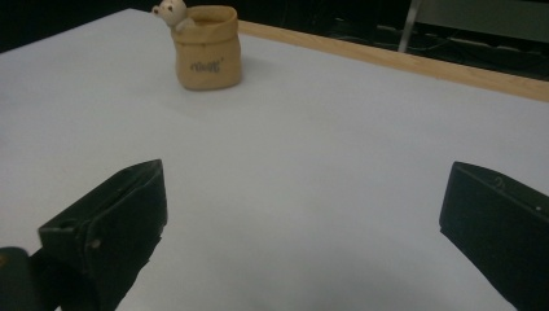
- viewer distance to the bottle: not in frame
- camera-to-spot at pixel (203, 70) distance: 32 cm
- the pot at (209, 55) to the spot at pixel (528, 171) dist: 32 cm
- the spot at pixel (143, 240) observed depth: 7 cm
